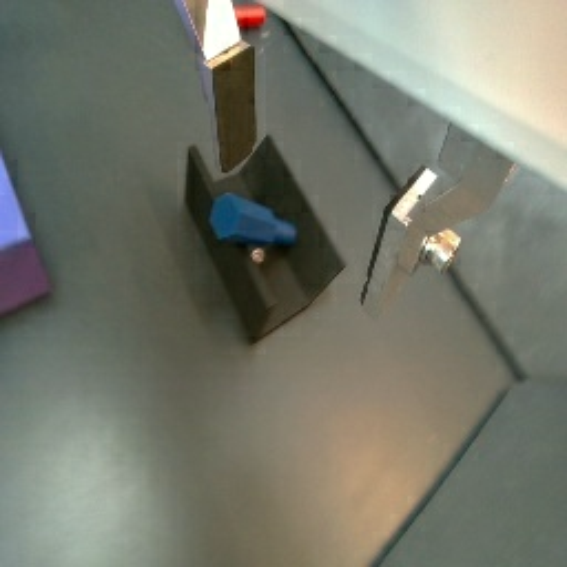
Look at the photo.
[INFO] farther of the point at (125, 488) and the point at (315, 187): point at (315, 187)
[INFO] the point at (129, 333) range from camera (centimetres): 25.2
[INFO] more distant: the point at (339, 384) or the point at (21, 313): point at (339, 384)
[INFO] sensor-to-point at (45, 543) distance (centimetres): 19.3
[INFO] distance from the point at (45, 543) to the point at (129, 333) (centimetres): 10.4
